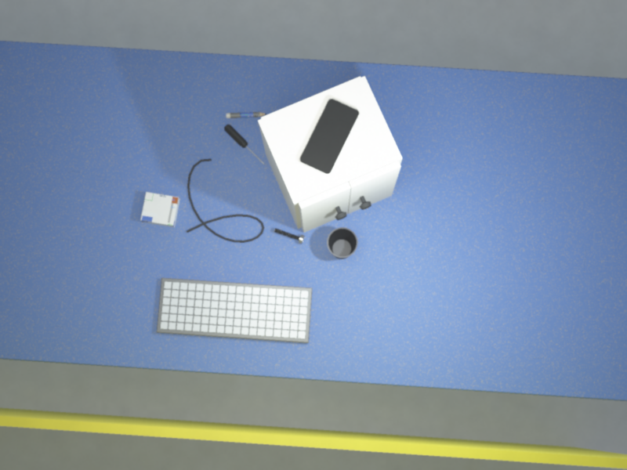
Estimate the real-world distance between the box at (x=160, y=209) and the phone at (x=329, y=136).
0.50 meters
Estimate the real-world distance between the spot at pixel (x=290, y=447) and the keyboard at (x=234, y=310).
0.74 meters
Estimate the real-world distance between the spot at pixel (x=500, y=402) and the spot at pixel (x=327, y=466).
0.54 meters
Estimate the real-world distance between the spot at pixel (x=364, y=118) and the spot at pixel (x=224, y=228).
0.48 meters
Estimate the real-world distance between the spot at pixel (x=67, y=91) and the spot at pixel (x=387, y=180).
0.84 meters
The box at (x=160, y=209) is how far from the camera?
2.44 meters
